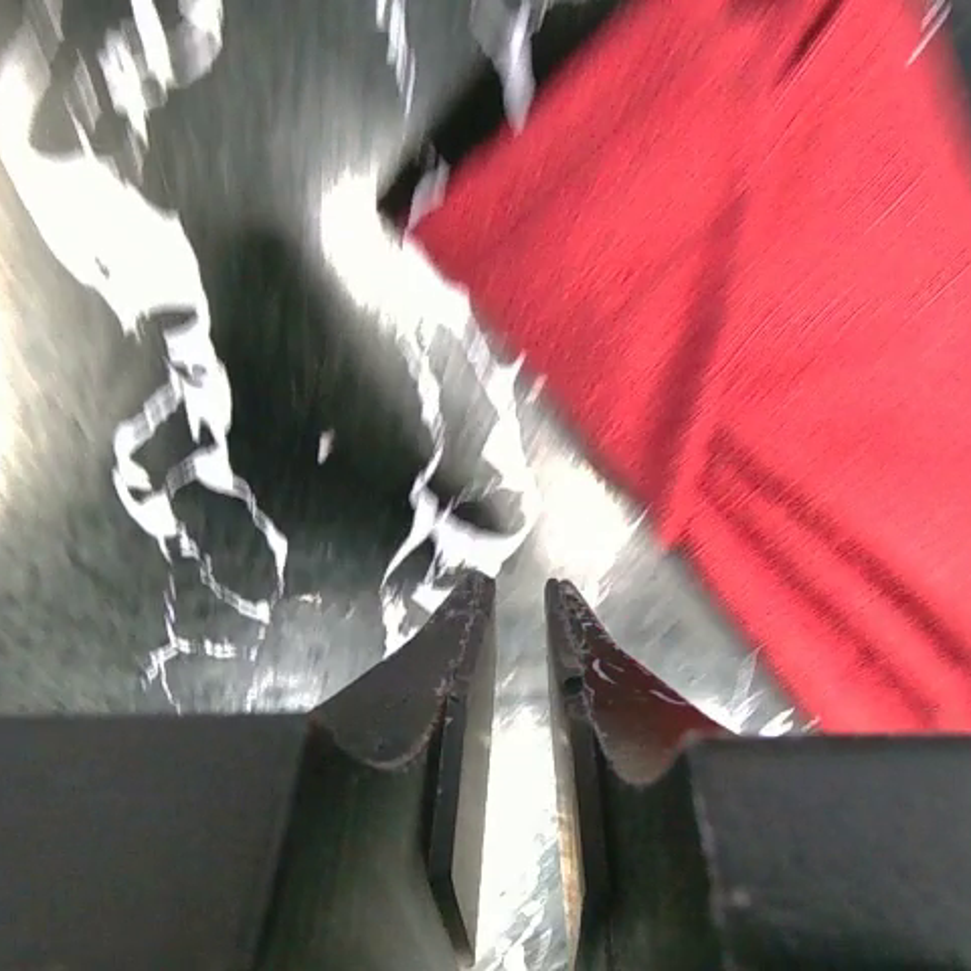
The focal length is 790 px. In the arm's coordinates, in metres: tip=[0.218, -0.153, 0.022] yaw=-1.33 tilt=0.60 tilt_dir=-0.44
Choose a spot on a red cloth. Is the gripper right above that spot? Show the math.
Red cloth: pixel (745, 241)
Where the gripper would land: (498, 563)
Error right in the picture ≈ 0.050 m
Error up in the picture ≈ 0.062 m
Picture right, in the arm's axes = (cos(yaw), sin(yaw)) = (cos(-1.33), sin(-1.33)) = (0.238, -0.971)
Picture up, in the arm's axes = (-sin(yaw), cos(yaw)) = (0.971, 0.238)
Move = error right × picture right + error up × picture up = 0.050 × (0.238, -0.971) + 0.062 × (0.971, 0.238) = (0.072, -0.034) m
Target = tip + move = (0.218, -0.153) + (0.072, -0.034) = (0.290, -0.187) m
Length of the move = √(0.072² + (-0.034)²) = 0.080 m
Lined up (within 0.02 m)? 0.080 ≥ 0.02, so no
